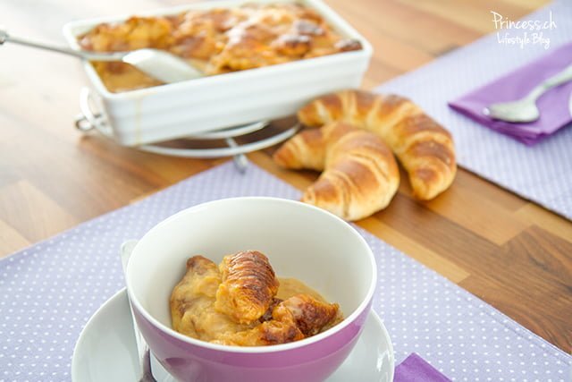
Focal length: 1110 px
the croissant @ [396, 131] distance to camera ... 886mm
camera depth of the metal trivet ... 901mm
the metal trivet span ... 178mm
